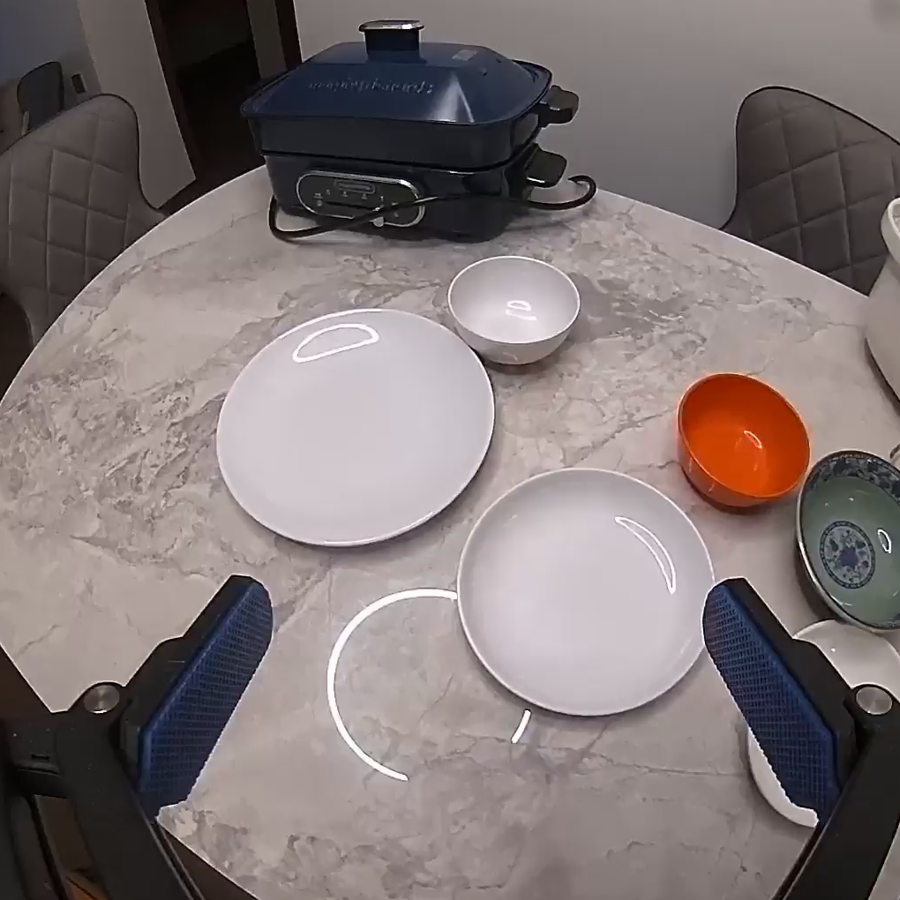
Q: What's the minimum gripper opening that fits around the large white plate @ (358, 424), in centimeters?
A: 22.6 cm
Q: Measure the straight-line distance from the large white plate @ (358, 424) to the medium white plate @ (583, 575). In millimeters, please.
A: 211 mm
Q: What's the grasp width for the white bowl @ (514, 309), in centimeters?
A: 10.9 cm
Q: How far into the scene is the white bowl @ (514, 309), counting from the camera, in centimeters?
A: 48.1 cm
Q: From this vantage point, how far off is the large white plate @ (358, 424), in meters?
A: 0.431 m
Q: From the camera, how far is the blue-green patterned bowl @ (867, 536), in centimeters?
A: 36.5 cm
